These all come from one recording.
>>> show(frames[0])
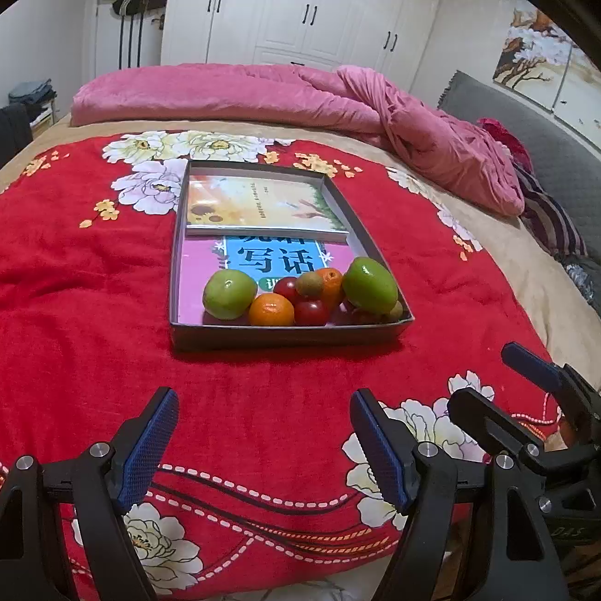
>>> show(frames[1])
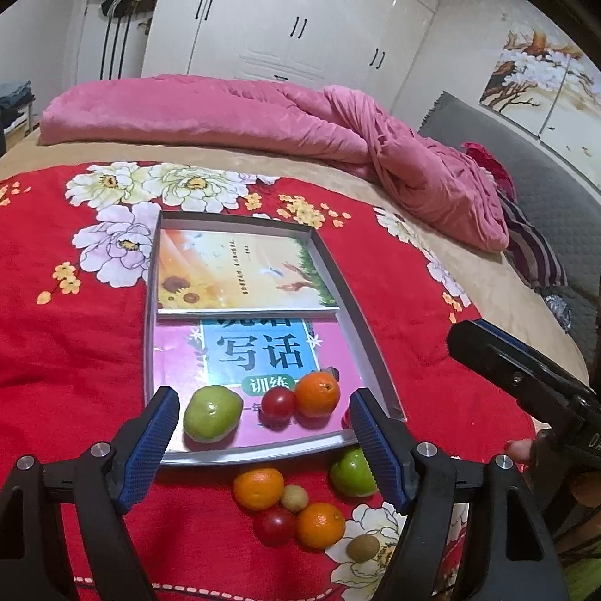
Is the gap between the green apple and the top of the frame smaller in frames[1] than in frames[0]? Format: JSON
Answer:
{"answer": "no"}
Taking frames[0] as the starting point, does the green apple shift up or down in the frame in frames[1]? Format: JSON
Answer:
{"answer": "down"}
